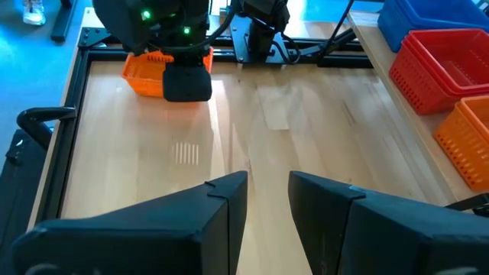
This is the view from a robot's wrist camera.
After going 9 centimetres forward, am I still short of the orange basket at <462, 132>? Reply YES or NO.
YES.
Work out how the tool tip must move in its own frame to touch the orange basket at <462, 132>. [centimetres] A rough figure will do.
Right by 26 centimetres, down by 4 centimetres and forward by 20 centimetres.
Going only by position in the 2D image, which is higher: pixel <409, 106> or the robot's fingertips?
Pixel <409, 106>.
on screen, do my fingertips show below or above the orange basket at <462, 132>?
Below.
